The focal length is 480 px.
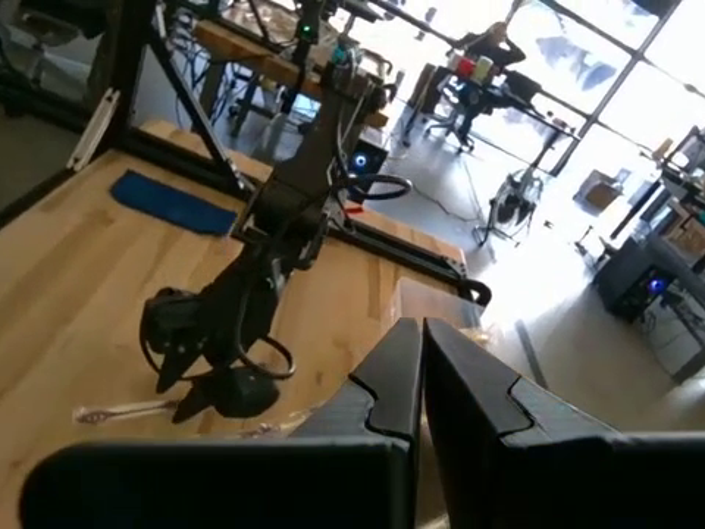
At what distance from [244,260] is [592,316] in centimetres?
343.5

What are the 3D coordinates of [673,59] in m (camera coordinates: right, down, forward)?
(3.064, -1.956, 4.292)

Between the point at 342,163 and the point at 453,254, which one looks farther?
the point at 453,254

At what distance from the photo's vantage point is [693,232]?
11.217 feet

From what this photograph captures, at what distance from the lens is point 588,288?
369.8 centimetres

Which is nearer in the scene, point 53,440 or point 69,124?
point 53,440

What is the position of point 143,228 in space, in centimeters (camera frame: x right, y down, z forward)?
(-31.9, -5.5, 75.2)

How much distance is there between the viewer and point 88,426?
1.603ft

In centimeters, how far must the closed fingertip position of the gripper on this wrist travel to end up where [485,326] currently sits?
79.2

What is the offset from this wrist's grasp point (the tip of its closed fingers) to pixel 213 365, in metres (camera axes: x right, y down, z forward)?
(-0.154, 0.082, 0.373)

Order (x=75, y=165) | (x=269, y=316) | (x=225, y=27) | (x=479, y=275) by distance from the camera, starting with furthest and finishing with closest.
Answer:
1. (x=479, y=275)
2. (x=225, y=27)
3. (x=75, y=165)
4. (x=269, y=316)

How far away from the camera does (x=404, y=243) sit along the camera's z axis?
1.040m

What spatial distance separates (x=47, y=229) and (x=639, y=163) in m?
5.440

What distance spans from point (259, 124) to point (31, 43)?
132.1 cm

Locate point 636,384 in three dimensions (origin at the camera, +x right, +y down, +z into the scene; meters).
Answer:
(1.758, 0.741, 2.825)

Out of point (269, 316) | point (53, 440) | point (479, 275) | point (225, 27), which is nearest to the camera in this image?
point (269, 316)

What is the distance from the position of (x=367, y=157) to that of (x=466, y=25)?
2.691m

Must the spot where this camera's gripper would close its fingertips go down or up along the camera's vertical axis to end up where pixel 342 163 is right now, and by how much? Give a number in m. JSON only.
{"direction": "up", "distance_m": 0.123}

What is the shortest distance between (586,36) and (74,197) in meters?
5.043

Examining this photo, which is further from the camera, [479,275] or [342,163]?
[479,275]

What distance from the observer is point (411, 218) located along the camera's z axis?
10.820 ft

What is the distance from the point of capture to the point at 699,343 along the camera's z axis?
307.6 centimetres

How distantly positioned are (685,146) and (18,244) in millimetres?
4651

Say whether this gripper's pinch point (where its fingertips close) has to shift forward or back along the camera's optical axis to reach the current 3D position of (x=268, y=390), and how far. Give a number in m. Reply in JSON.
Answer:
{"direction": "forward", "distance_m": 0.372}

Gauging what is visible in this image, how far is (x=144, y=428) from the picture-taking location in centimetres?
50.8

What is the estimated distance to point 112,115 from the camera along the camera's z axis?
84.0 centimetres

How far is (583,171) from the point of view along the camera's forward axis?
195.91 inches
